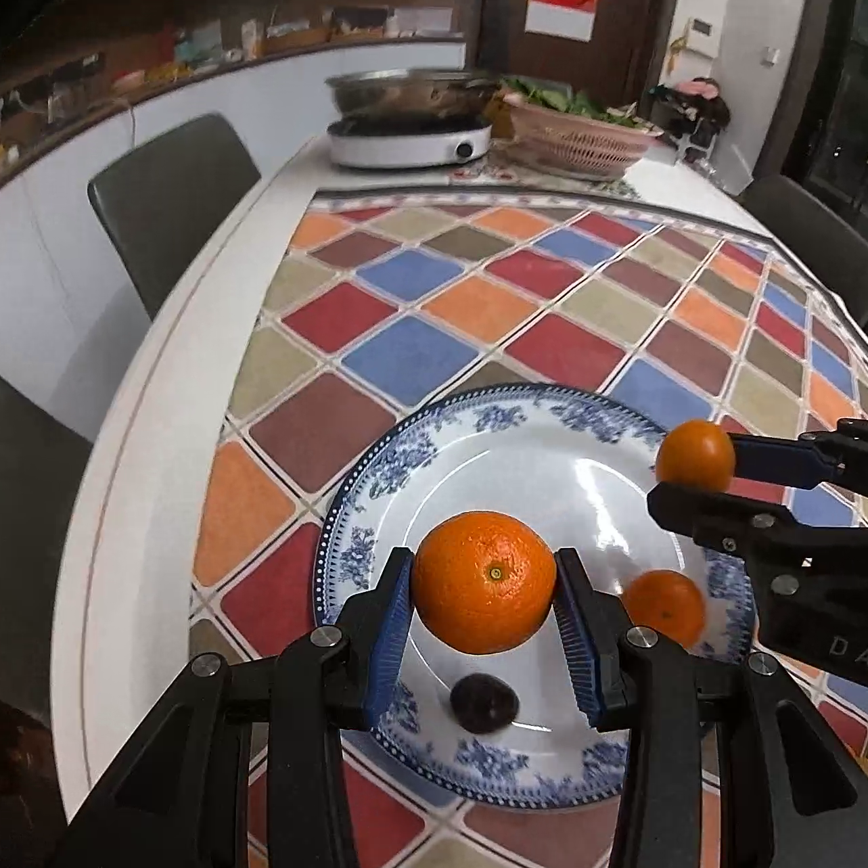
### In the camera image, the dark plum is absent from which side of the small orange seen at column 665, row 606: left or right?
right

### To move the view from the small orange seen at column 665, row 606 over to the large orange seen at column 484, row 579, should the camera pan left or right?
left

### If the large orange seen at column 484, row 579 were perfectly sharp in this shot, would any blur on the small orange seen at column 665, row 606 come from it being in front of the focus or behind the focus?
behind the focus

